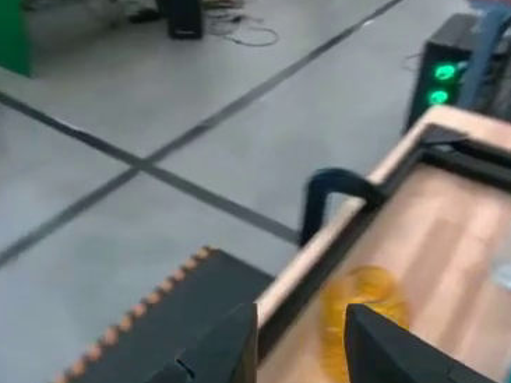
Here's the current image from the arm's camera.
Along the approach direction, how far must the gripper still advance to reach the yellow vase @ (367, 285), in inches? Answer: 8.7
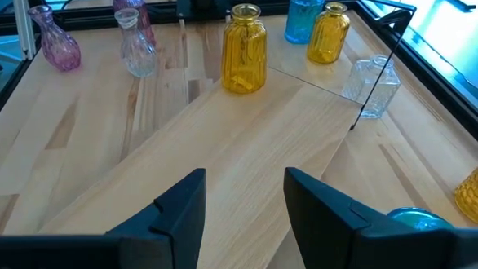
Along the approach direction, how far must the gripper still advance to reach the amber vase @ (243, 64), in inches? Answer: 10.5
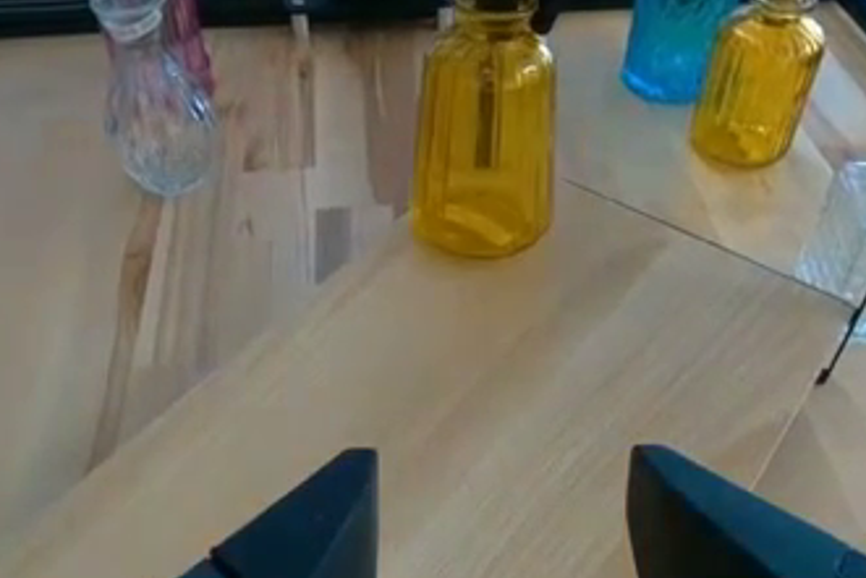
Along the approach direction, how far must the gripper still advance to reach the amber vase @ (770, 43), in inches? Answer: 15.7
